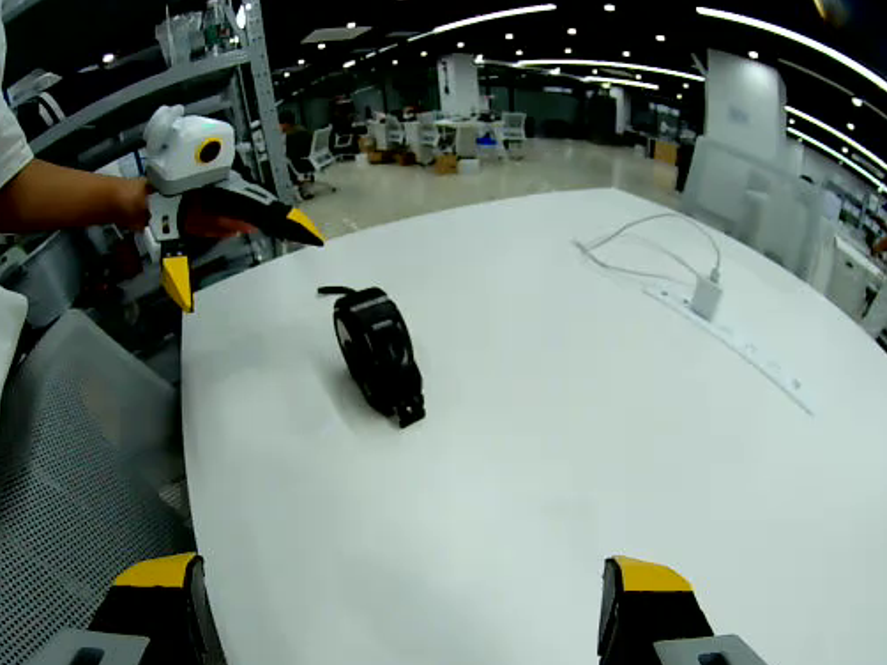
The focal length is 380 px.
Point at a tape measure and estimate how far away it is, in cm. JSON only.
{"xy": [373, 340], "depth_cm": 27.1}
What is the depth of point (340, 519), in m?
0.235
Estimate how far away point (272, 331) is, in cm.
41.6
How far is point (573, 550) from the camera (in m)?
0.200
